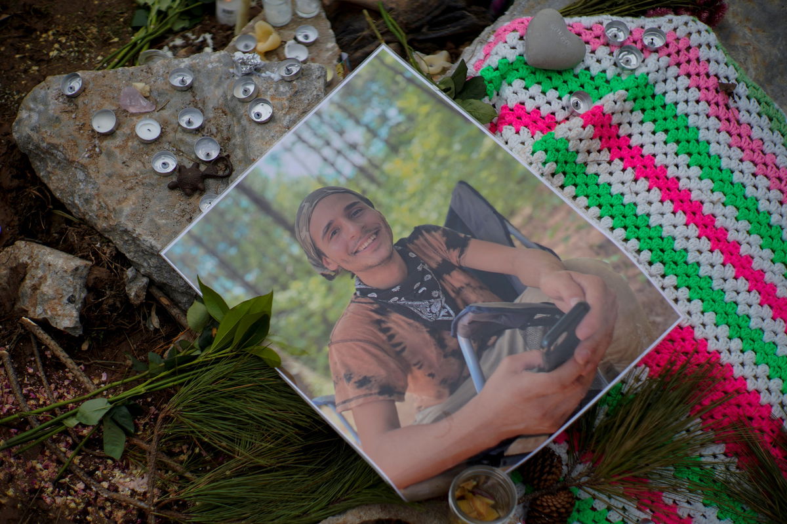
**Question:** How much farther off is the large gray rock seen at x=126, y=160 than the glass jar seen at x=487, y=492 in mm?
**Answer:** 174 mm

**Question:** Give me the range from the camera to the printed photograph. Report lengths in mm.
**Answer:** 1180 mm

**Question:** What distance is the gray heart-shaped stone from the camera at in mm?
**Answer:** 1271 mm

